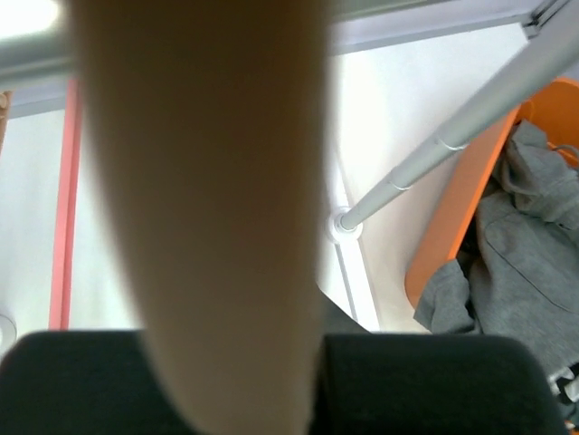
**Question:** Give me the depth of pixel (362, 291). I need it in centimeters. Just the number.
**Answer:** 53.4

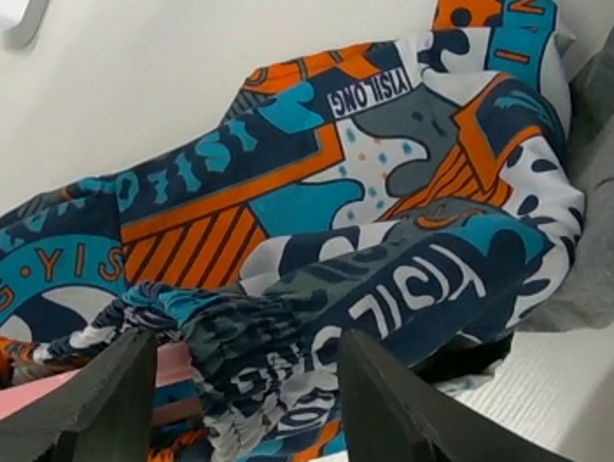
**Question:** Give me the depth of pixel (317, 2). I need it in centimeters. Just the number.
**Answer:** 48.4

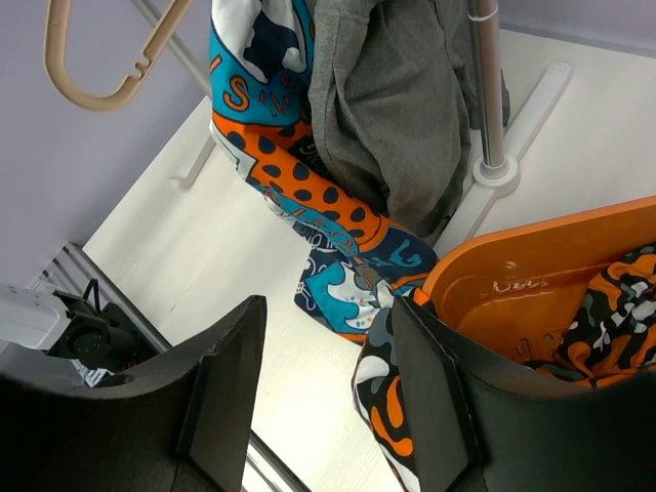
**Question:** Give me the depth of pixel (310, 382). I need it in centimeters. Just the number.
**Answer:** 52.1

